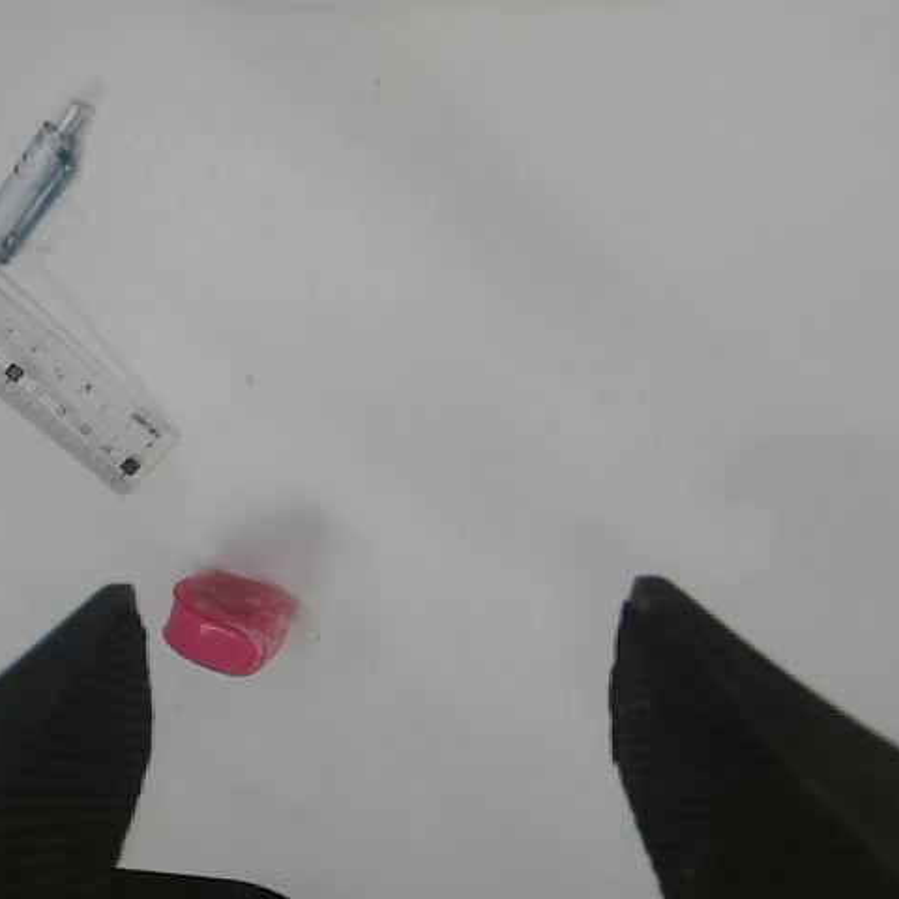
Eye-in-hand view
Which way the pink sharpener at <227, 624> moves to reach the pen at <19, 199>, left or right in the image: left.
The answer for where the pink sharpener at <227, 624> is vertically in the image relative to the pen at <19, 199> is down.
